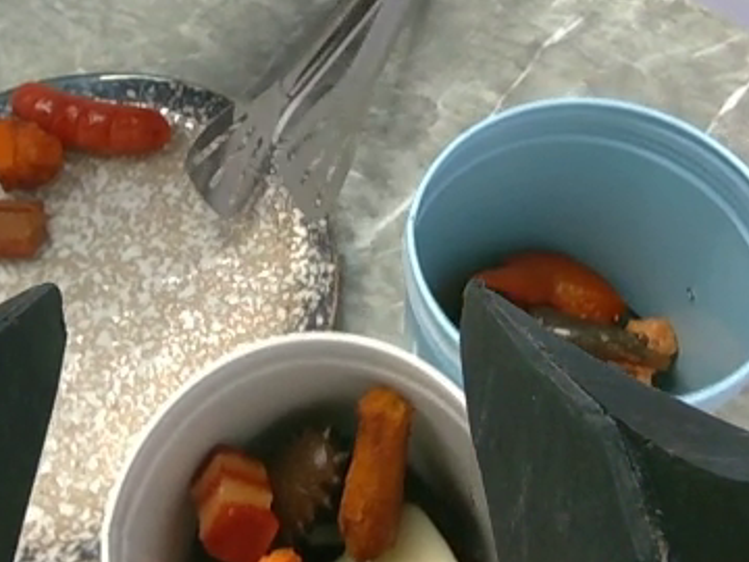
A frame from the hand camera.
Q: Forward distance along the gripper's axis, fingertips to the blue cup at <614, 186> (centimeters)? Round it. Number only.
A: 11
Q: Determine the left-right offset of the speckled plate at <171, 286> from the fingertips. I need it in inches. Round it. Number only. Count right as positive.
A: -2
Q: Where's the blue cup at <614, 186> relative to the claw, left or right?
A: right
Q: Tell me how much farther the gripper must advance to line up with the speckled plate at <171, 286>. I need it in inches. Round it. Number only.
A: 6
